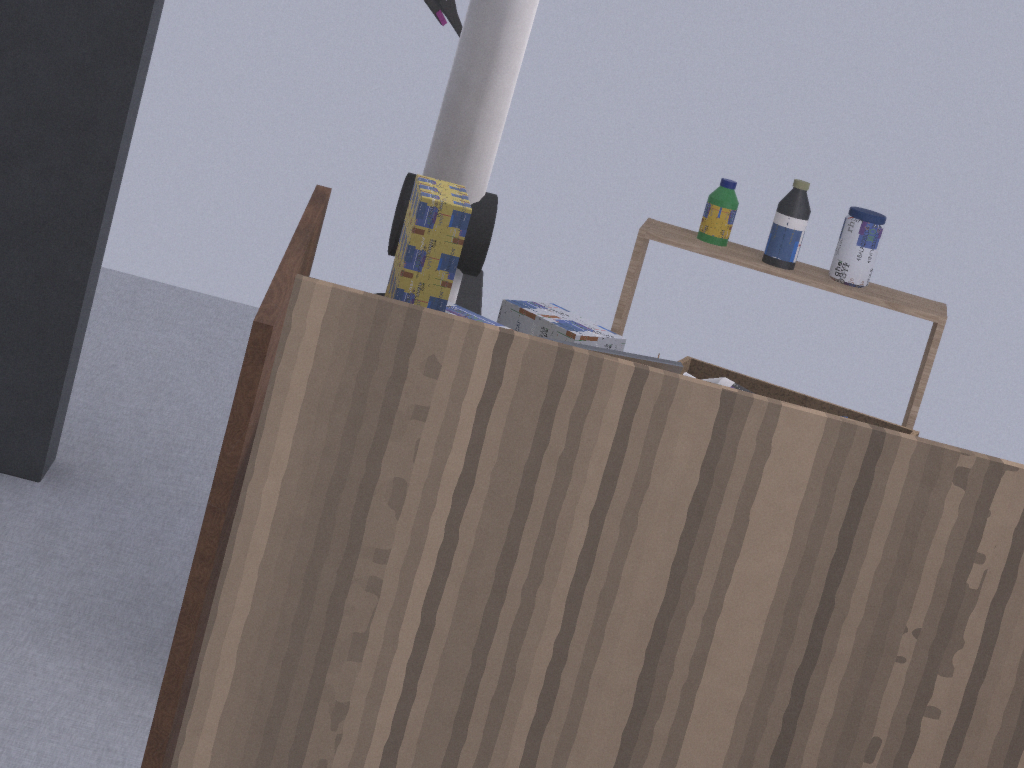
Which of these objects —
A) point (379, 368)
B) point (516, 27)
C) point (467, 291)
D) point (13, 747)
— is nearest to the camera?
point (379, 368)

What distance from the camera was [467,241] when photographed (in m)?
3.29

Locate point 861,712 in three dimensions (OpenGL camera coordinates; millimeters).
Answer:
(324, -304, -2489)

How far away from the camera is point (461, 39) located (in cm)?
325.4

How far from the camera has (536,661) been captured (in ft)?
8.13

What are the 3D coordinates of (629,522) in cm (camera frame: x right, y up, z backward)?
(10.7, -12.6, -244.8)

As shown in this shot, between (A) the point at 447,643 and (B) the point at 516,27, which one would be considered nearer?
(A) the point at 447,643

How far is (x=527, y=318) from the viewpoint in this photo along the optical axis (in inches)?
128.90

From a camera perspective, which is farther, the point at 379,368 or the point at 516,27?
the point at 516,27

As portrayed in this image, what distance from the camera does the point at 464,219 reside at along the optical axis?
9.836 feet

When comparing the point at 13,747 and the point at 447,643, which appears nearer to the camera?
the point at 447,643

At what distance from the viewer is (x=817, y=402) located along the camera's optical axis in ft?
10.73

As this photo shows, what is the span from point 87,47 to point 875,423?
7.995 feet

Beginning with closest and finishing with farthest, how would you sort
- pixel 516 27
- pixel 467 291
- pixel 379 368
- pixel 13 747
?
pixel 379 368, pixel 516 27, pixel 13 747, pixel 467 291

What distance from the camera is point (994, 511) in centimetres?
244.6

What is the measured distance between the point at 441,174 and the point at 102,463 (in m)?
2.54

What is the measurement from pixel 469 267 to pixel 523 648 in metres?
0.93

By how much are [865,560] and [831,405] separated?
0.82 meters

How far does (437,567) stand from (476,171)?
92.9cm

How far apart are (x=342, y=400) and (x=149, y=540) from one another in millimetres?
2888

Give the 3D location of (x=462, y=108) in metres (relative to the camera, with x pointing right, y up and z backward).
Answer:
(-0.060, 0.334, -3.256)

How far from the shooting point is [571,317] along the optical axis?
3.31m

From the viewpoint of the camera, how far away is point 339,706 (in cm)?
248.7
